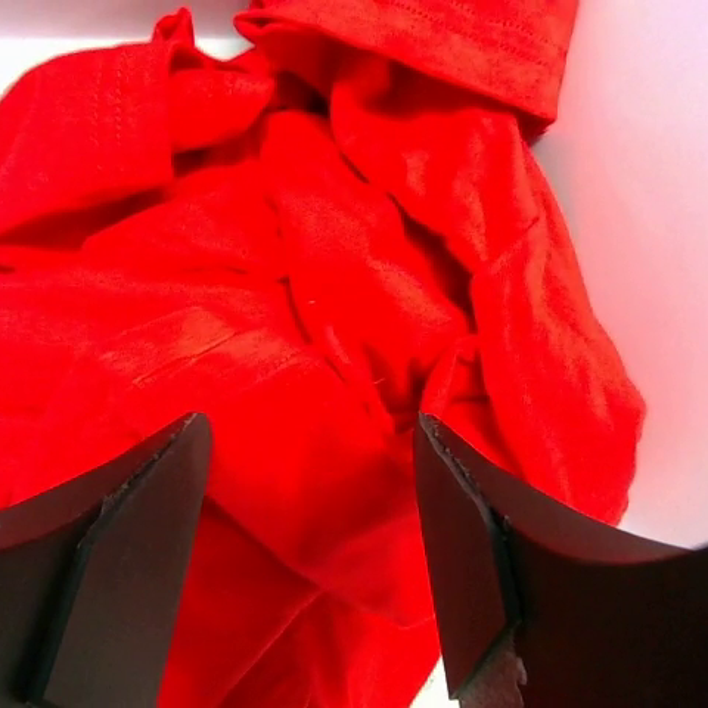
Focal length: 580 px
I need to line up with the red cloth at [301, 242]. How far sideways in meters? Format: JSON Positive means right.
Answer:
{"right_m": -0.004}
Would the red cloth at [301, 242] remain out ahead of the end effector after it moves 0.16 m forward? Format: JSON
Answer:
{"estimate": false}
